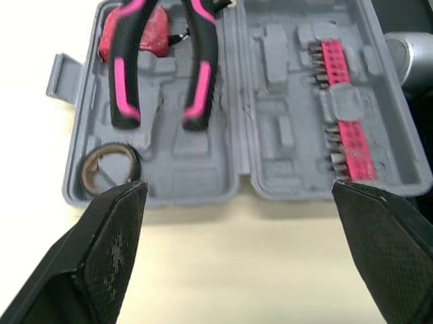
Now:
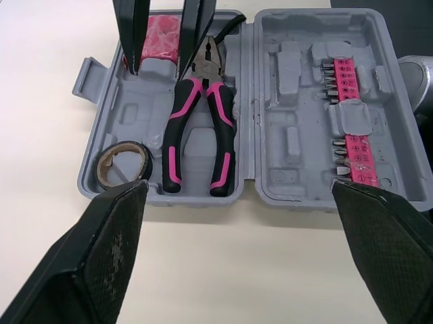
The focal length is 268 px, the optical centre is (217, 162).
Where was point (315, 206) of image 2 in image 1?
[313, 197]
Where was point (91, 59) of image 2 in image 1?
[63, 56]
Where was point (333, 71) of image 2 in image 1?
[321, 55]
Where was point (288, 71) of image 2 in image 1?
[275, 56]
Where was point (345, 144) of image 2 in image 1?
[338, 131]
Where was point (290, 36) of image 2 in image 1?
[274, 19]
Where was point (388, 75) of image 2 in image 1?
[377, 55]
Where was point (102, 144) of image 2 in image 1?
[85, 148]
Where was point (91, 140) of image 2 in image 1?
[73, 143]
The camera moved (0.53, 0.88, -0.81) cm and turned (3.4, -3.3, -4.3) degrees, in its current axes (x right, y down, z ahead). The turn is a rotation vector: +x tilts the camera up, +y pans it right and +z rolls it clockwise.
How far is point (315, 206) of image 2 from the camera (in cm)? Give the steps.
In image 1: (313, 197)
Lens distortion: small
Without the rotation = (313, 197) rotated by (-3.4, 3.3, 4.3) degrees = (328, 222)
Shift in y = 222 - 206 = 16 px
Pixels from centre = 222 - 162 = 60 px
Depth = (focal length × move down - pixels from centre × move ahead) / shift = (268 × 0.88 - 60 × (-0.81)) / 16 = (235.84 - (-48.6)) / 16 = 284.44 / 16 = 17.8 cm
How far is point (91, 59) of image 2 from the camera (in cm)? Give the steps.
In image 1: (63, 56)
Lens distortion: small
Without the rotation = (63, 56) rotated by (-3.4, 3.3, 4.3) degrees = (93, 67)
Shift in y = 67 - 59 = 8 px, too small to triangulate
Estimated depth ≈ 22.1 cm
